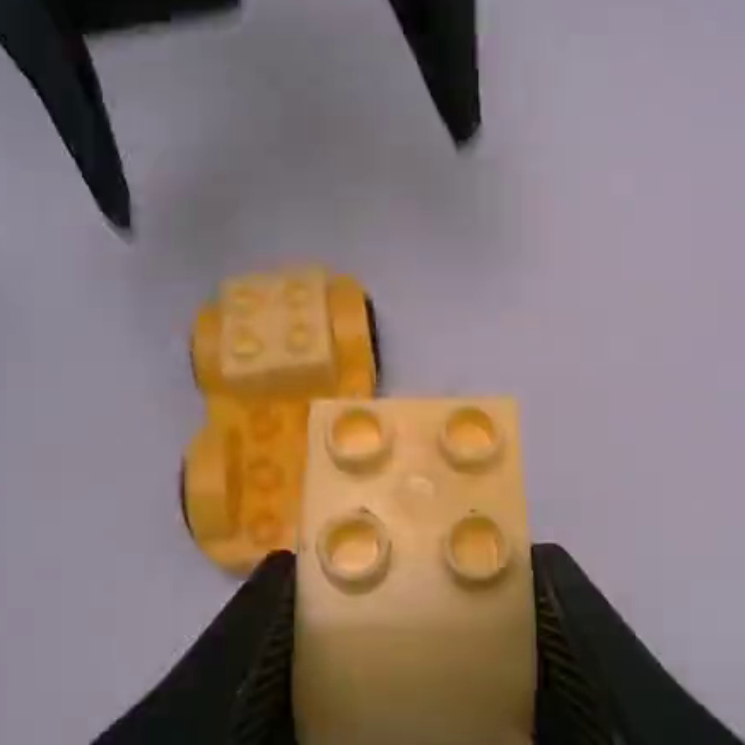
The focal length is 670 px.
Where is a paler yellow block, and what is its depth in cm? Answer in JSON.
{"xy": [414, 592], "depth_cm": 8.7}
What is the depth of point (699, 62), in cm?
32.5
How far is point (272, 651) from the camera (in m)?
0.071
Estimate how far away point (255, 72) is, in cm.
33.3
